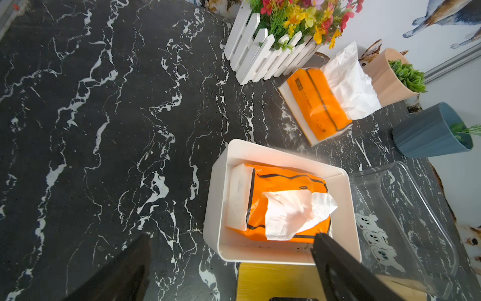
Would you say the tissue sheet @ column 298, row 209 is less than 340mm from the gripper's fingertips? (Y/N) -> Y
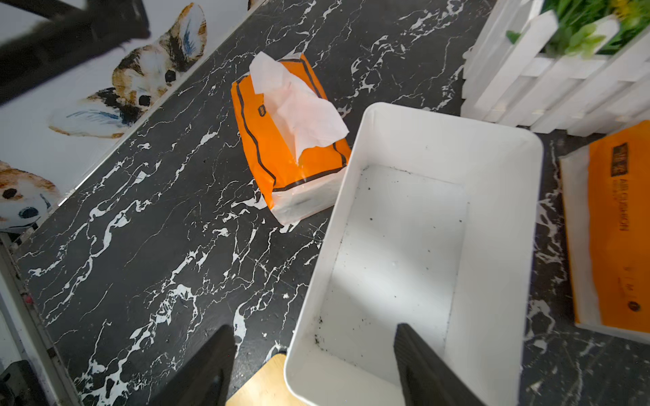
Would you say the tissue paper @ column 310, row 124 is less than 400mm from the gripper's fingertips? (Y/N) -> Y
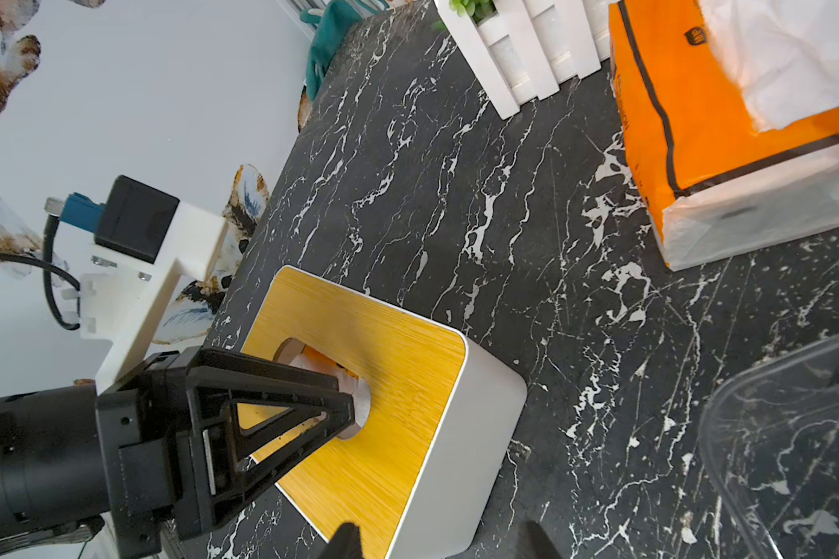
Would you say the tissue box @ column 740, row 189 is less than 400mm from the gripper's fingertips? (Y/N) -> Y
